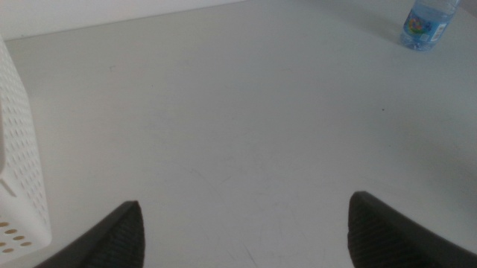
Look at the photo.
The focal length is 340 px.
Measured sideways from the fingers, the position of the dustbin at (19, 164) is 203 mm to the left.
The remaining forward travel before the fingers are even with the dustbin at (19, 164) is 178 mm.
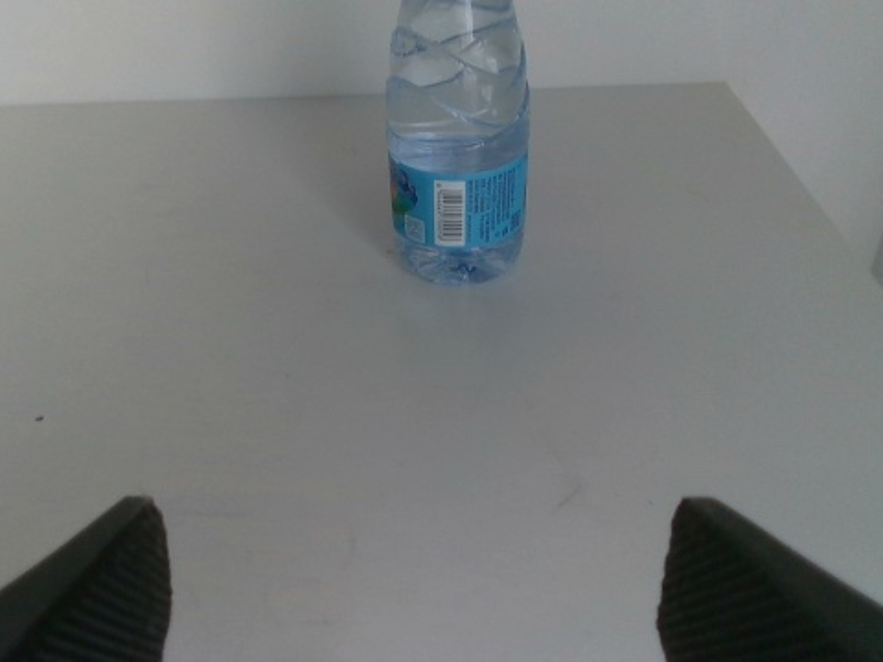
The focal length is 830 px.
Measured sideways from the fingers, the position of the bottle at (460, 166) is 33 mm to the right.
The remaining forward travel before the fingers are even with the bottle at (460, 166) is 275 mm.
